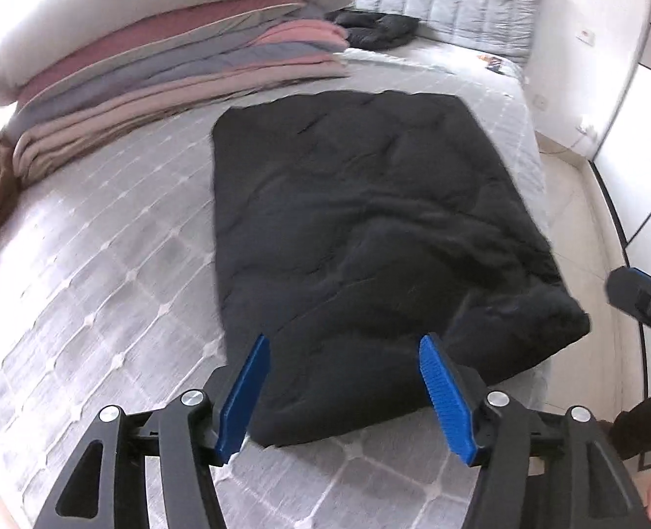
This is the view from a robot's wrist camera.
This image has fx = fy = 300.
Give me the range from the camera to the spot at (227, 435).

Around 63 millimeters

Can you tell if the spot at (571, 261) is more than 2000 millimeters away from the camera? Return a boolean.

False

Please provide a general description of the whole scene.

The photograph shows a bed with a light grey covering in a diamond pattern, on which a black padded textile is spread out. Folded fabrics are piled at the upper left, and a pale floor and wall are visible on the right. Two black gripper jaws with blue pads extend into the lower part of the view.

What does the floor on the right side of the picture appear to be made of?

The floor appears to be made of pale, smooth tile.

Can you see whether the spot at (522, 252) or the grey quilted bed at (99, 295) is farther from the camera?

The grey quilted bed at (99, 295)

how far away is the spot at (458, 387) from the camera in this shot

Around 73 millimeters

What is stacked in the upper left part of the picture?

It is a pile of folded bedding or fabric in layered colours, including pink and grey.

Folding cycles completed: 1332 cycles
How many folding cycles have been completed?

1332 cycles.

